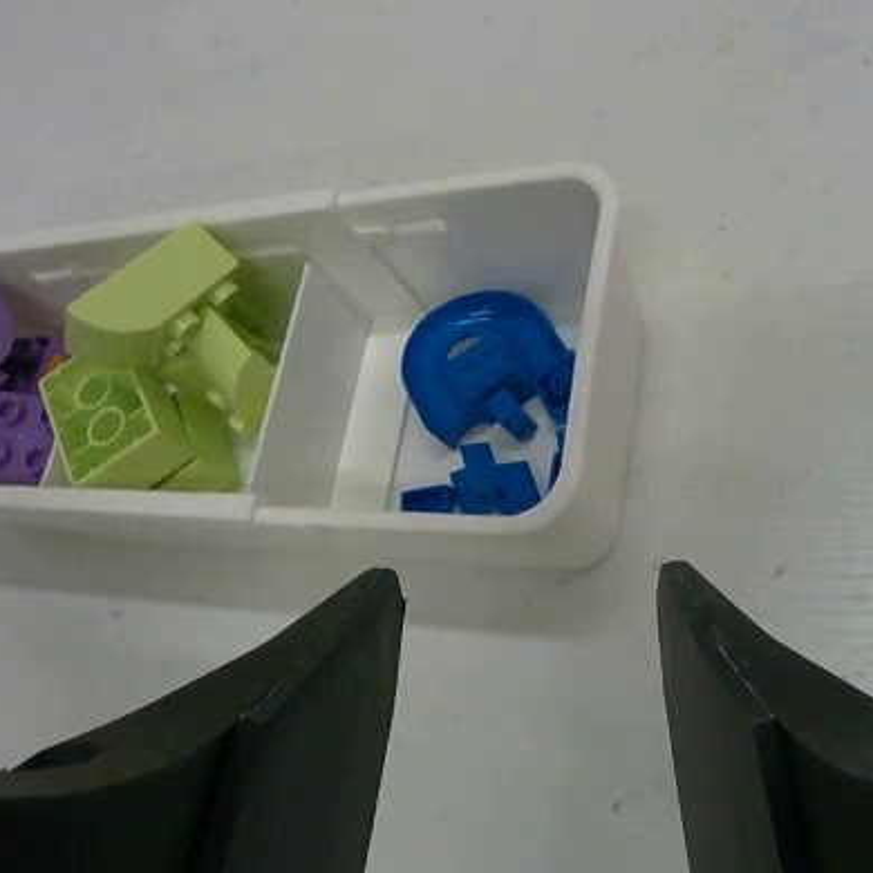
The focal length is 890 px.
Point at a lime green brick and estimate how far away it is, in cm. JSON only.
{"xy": [119, 430], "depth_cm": 26.8}
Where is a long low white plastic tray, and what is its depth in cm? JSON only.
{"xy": [359, 263], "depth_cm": 27.4}
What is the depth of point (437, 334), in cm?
27.5
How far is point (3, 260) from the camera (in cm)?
30.7
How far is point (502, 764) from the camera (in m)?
0.240
